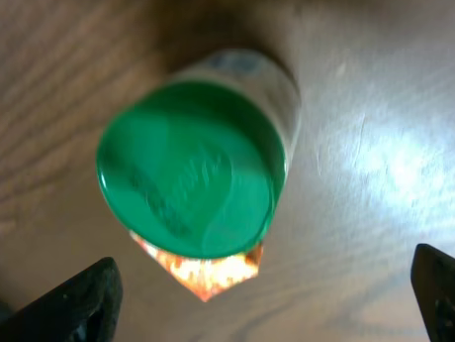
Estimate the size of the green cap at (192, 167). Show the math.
Physical size ≈ 6.2 cm
Edge pixels: (102, 137), (278, 196)
Size in the image = √((278 − 102)² + (196 − 137)²) = 186 px
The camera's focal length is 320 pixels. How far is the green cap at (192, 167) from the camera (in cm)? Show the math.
Distance from the camera = focal length × physical size / size in the image = 320 × 6.2 / 186 = 10.7 cm
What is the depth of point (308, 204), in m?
0.20
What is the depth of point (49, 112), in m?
0.21
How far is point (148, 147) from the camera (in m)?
0.10
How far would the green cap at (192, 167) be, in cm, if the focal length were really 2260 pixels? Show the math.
Distance from the camera = focal length × physical size / size in the image = 2260 × 6.2 / 186 = 75.3 cm
